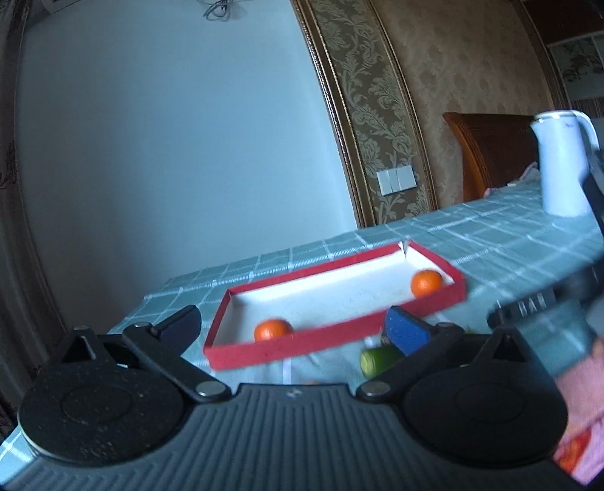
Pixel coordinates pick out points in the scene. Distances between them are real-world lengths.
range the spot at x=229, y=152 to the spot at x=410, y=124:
73.2 cm
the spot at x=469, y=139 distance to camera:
106.5 cm
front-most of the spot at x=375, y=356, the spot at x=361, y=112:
the spot at x=375, y=356
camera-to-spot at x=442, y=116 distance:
113.7 cm
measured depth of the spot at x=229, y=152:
92.9 cm
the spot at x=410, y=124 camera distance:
102.6 cm
